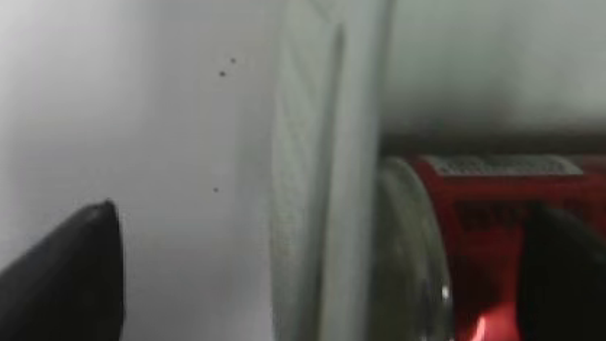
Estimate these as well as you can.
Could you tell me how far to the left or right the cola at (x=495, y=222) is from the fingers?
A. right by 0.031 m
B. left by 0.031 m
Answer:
A
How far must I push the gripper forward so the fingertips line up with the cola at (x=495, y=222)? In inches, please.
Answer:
0.3 in
